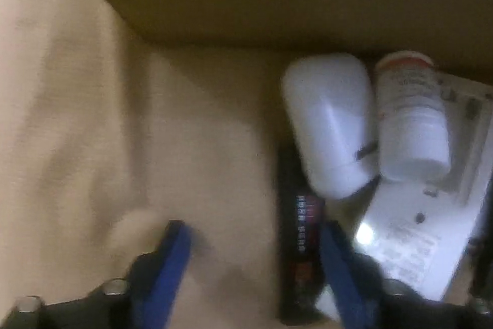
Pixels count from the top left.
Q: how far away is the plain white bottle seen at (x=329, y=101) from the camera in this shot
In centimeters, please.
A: 10.3 centimeters
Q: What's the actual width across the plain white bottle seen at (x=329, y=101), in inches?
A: 1.2 inches
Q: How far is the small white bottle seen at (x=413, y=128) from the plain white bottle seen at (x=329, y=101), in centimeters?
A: 3.1 centimeters
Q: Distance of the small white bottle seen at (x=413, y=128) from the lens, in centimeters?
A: 9.5 centimeters
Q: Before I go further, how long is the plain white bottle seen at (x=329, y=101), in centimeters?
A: 5.2 centimeters
